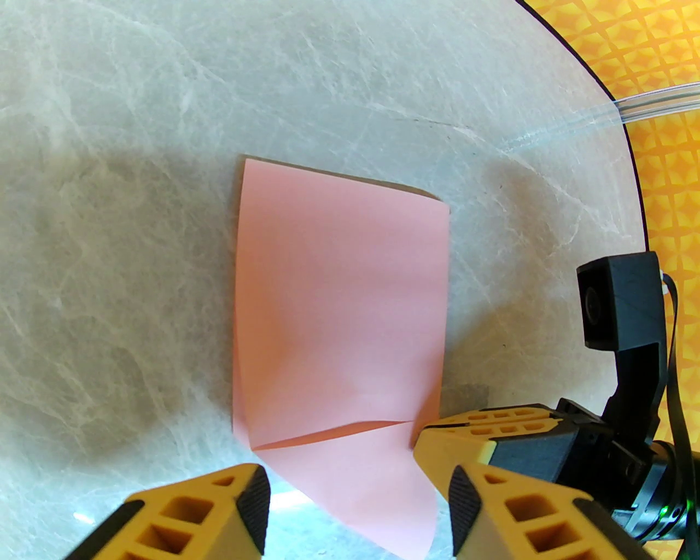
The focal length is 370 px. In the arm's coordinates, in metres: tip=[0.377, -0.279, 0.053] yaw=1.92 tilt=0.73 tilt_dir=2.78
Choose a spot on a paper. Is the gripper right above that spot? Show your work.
Paper: pixel (341, 310)
Going straight down, the gripper lands at: (271, 424)
Gap right in the picture: about 0.028 m
Gap up in the picture: about 0.042 m
Picture right, in the arm's axes = (cos(yaw), sin(yaw)) = (cos(1.92), sin(1.92)) = (-0.342, 0.940)
Picture up, in the arm's axes = (-sin(yaw), cos(yaw)) = (-0.940, -0.342)
Move = gap right * picture right + gap up * picture up = 0.028 * (-0.342, 0.940) + 0.042 * (-0.940, -0.342) = (-0.049, 0.012) m
Goal = tip + move = (0.377, -0.279) + (-0.049, 0.012) = (0.328, -0.267) m
Length of the move = sqrt((-0.049)^2 + 0.012^2) = 0.050 m
Lined up (within 0.02 m)? 0.050 >= 0.02, so no
